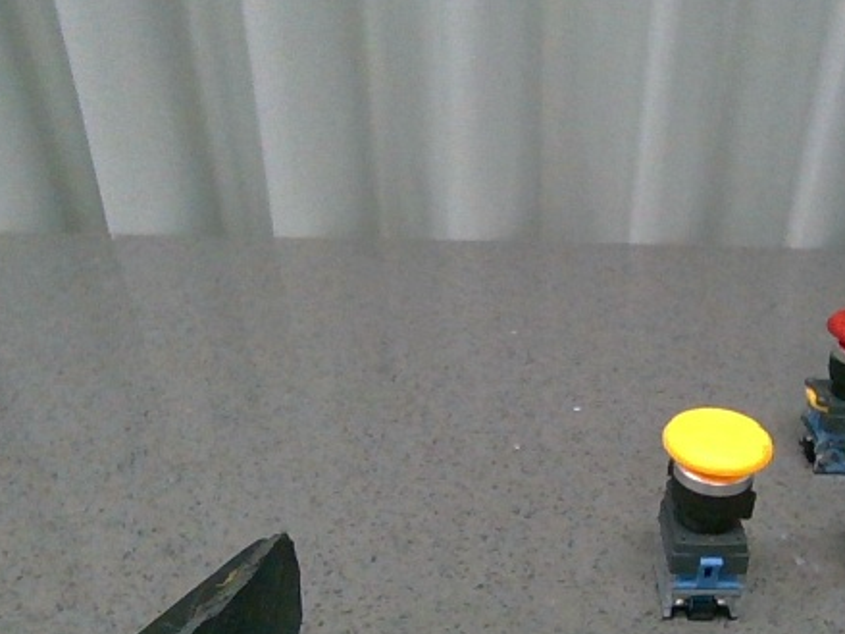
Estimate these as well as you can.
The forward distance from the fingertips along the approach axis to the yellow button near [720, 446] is 14.4 cm.
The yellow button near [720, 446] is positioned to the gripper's right.
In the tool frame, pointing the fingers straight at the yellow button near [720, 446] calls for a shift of 5.7 cm to the right and 8.0 cm down.
